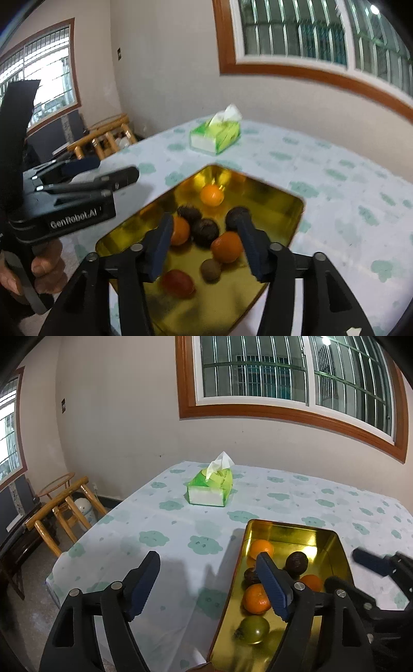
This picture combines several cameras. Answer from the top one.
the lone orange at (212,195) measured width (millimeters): 39
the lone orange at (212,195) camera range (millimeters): 248
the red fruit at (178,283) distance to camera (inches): 5.4
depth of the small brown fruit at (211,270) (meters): 0.155
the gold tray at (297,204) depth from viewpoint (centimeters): 19.6
